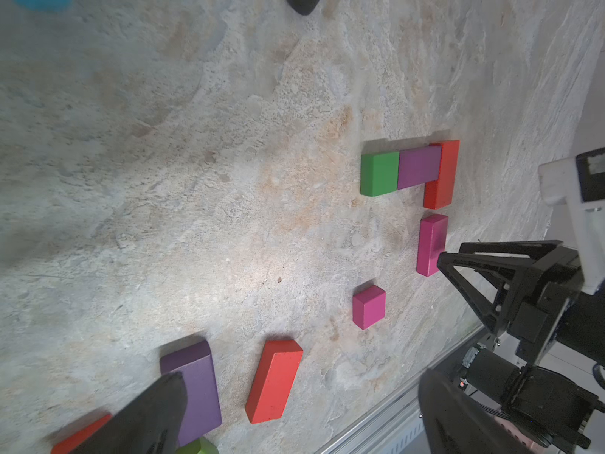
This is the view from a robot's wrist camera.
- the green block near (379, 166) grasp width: 3.1 centimetres
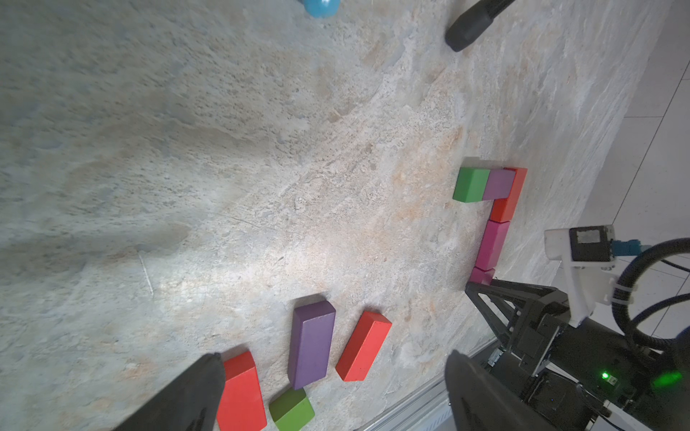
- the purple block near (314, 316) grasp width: 3.0 centimetres
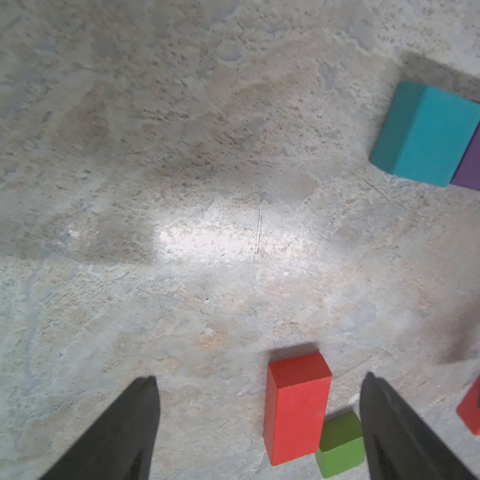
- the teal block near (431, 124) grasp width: 3.2 centimetres
